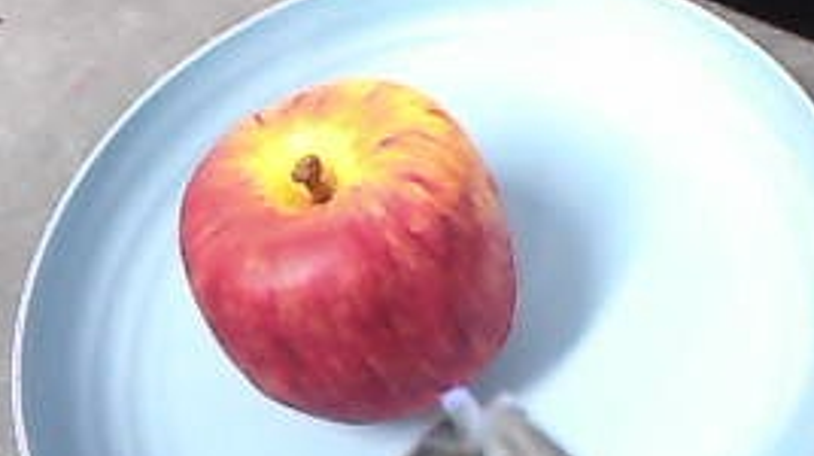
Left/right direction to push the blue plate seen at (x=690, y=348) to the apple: left.
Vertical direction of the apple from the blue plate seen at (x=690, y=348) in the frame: up
